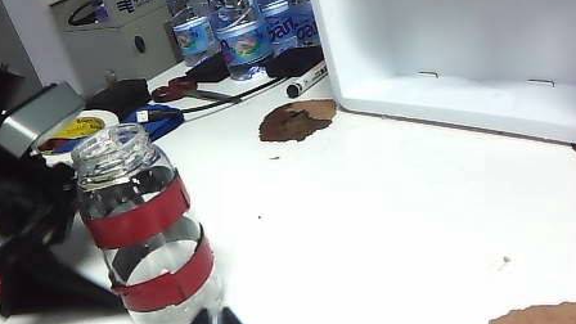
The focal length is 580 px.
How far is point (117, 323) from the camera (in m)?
0.395
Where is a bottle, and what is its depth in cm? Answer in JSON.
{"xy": [238, 22], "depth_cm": 73.8}
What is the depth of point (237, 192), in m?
0.501
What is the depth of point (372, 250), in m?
0.374
